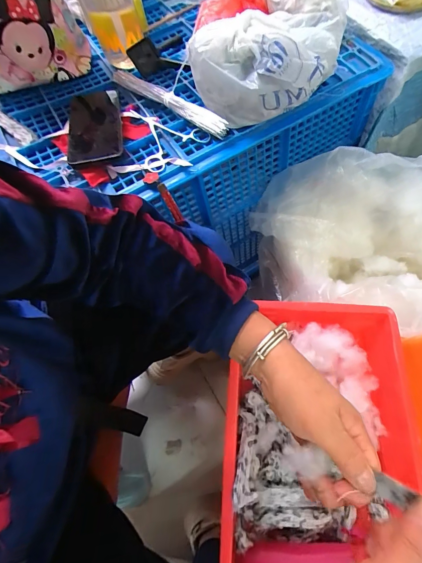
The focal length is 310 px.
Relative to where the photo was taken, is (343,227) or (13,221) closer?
(13,221)

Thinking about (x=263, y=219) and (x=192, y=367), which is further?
(x=192, y=367)

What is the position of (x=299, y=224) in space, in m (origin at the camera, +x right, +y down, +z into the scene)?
(0.161, -0.105, 0.530)

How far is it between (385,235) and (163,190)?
455 mm

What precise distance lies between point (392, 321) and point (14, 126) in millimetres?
658

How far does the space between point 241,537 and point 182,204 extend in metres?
0.453

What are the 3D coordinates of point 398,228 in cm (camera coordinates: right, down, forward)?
(37.8, -10.8, 56.7)

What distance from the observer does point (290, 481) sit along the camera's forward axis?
425 mm

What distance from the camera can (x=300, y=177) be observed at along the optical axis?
516 mm

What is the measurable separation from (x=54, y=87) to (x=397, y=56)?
61.2cm

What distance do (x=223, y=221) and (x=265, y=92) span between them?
0.833 ft

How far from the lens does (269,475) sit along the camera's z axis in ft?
1.370

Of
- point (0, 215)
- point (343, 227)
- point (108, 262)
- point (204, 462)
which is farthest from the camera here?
point (204, 462)

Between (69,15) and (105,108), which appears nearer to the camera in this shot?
(69,15)

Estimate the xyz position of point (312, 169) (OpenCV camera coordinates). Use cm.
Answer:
(17.8, -19.5, 49.9)

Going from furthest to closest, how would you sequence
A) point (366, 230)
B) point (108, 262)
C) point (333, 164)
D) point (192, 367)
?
1. point (192, 367)
2. point (366, 230)
3. point (333, 164)
4. point (108, 262)

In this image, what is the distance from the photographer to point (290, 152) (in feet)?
1.779

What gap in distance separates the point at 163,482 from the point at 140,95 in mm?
813

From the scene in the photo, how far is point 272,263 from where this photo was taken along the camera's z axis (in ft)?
1.950

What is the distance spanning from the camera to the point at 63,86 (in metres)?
0.547

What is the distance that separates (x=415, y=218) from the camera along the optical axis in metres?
0.537

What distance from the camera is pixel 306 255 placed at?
55.3cm

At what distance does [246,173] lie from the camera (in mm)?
538
